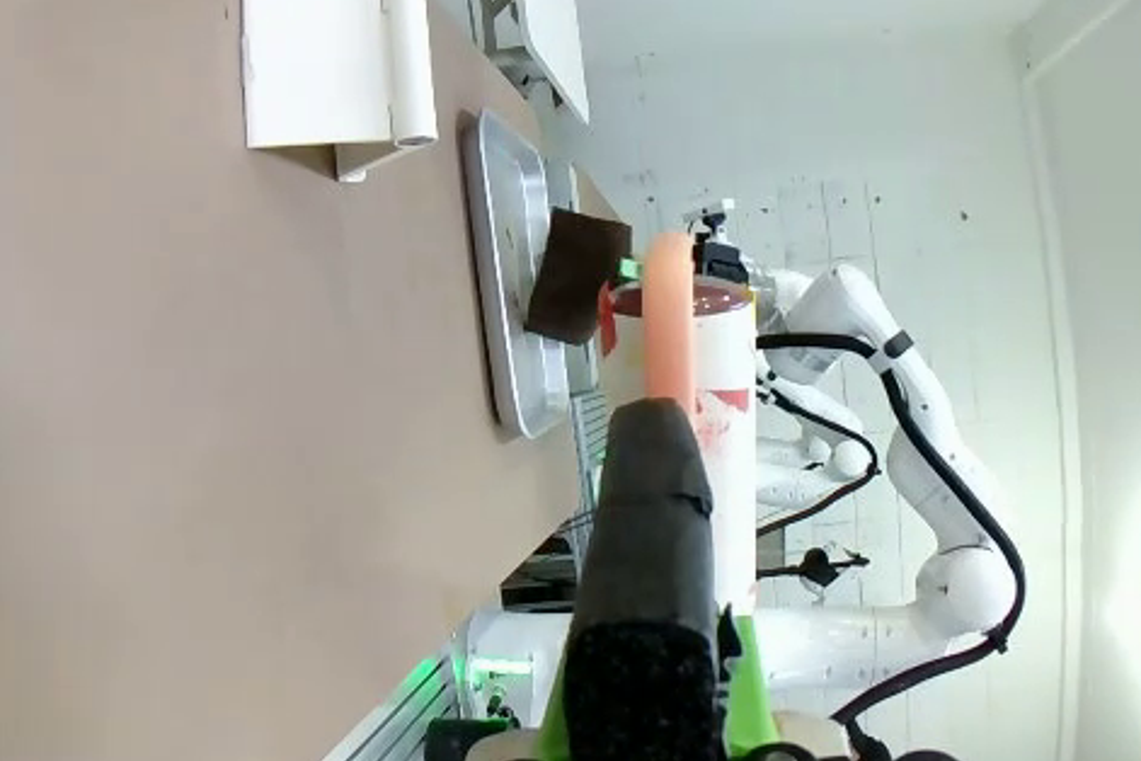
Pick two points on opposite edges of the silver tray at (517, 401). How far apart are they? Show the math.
True size ≈ 36.8 cm
Edges: (500, 120), (533, 433)
Size in the image = √((533 - 500)² + (433 - 120)²) = 315 px
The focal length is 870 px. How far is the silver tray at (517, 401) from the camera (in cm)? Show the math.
Distance = focal length · true size / size in the image = 870 · 36.8 / 315 = 101.6 cm
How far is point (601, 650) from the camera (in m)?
0.110
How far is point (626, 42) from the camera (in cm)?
394.7
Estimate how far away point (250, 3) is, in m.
0.431
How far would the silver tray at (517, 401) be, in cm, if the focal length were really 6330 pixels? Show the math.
Distance = focal length · true size / size in the image = 6330 · 36.8 / 315 = 739.5 cm
